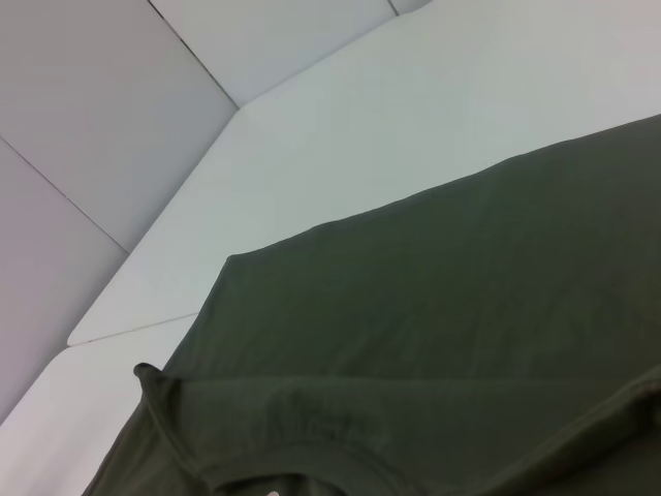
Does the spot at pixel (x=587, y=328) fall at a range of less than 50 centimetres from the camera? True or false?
True
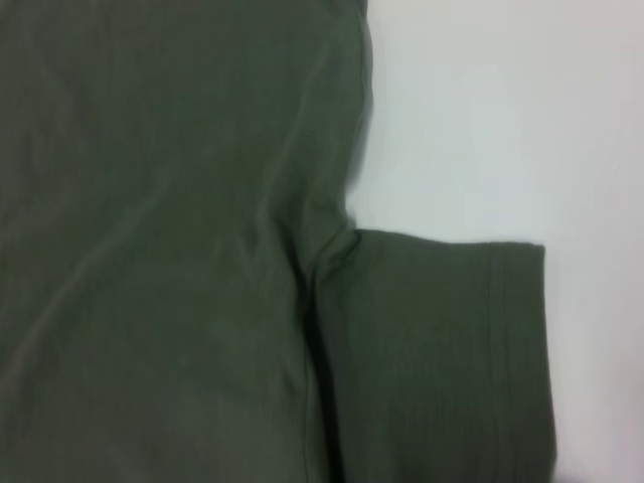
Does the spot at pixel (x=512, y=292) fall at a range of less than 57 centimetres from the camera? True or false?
True
